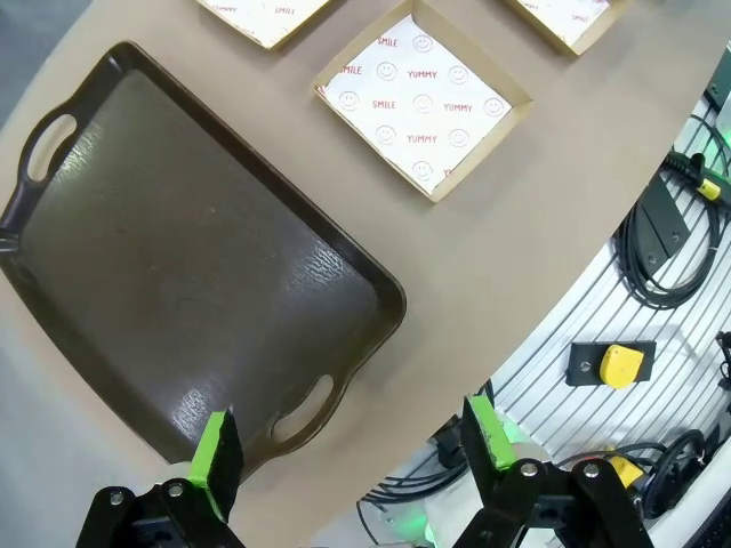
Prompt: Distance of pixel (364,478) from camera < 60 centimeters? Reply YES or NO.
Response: YES

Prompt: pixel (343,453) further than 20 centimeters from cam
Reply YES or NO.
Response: YES

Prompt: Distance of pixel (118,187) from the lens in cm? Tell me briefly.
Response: 35.3 centimeters, roughly.

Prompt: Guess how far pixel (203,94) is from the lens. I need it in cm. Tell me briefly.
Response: 34.5 centimeters from the camera.

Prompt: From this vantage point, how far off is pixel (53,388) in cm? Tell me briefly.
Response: Approximately 37.9 centimeters.

